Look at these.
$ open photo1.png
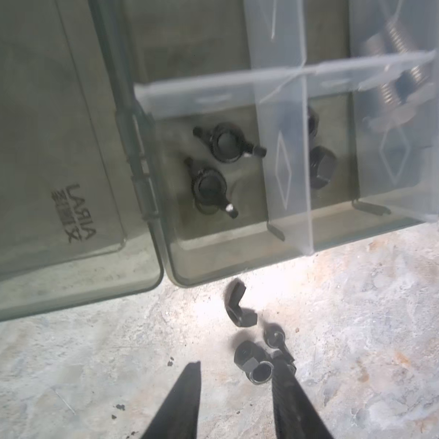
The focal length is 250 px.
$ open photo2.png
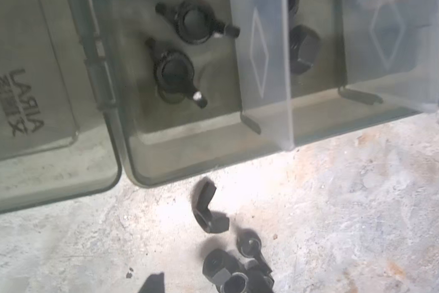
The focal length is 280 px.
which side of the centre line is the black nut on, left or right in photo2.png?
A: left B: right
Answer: B
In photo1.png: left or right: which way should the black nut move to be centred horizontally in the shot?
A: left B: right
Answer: A
